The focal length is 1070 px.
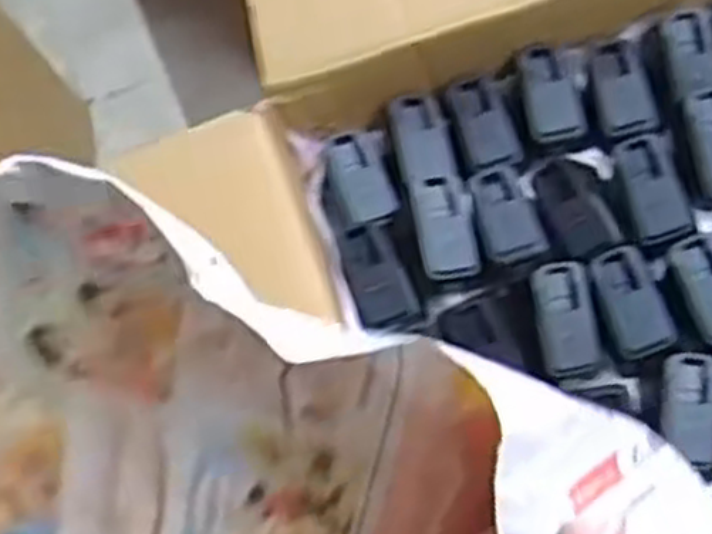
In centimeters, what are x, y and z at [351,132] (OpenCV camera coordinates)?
(0.0, -8.4, 71.1)

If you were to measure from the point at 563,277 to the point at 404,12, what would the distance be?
8.01 inches

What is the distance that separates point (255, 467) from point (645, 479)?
12.2 centimetres

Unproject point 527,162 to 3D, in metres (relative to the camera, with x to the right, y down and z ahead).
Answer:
(0.105, -0.063, 0.653)

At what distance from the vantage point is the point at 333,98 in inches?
27.40

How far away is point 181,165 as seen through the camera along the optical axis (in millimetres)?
642

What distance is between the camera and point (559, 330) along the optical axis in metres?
0.60

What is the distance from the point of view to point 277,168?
65.3 centimetres

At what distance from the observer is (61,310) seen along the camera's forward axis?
31.0cm

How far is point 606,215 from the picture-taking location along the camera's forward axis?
0.62m

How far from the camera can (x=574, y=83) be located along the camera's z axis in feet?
2.24

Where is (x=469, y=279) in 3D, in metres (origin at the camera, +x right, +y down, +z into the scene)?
(0.068, 0.007, 0.635)

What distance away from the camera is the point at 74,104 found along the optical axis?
156.2 cm

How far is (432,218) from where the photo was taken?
2.104 feet
